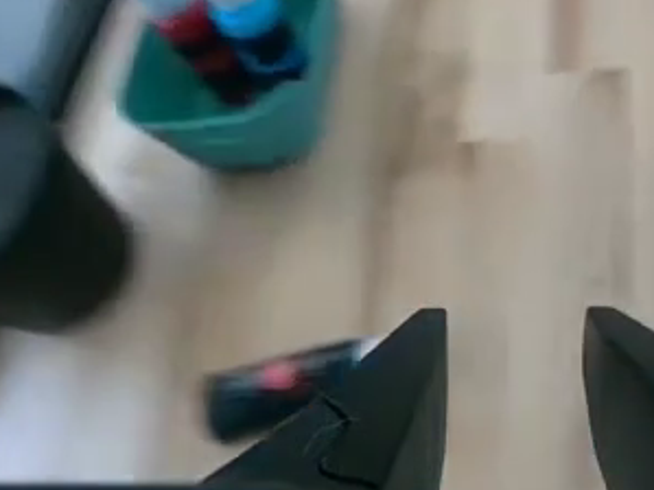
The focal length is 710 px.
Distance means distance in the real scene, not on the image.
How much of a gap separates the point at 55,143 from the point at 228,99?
0.382ft

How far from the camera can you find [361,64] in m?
0.431

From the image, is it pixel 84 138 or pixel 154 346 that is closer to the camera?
pixel 154 346

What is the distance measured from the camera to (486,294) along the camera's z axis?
0.338 meters

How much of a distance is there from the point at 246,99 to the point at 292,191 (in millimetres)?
76

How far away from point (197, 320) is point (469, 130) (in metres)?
0.177

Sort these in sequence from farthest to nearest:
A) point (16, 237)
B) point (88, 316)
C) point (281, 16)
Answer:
point (88, 316) > point (281, 16) > point (16, 237)

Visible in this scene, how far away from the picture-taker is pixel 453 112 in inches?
15.38

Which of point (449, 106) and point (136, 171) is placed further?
point (136, 171)

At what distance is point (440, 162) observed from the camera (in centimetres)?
38.0

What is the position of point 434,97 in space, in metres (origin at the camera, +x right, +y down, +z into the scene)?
(0.062, -0.085, 0.400)

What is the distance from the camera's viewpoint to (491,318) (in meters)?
0.332

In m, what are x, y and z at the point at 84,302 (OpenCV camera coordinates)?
(-0.126, 0.030, 0.407)

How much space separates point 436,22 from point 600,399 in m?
0.368

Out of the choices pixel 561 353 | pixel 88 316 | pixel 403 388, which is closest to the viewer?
pixel 403 388

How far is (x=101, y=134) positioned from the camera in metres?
0.485

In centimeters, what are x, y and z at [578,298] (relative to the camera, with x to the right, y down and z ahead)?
(11.8, 2.6, 32.0)

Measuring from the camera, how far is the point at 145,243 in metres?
0.431

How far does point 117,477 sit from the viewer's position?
14.68 inches

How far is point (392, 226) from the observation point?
37.4cm

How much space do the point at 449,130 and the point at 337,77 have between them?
0.086 m
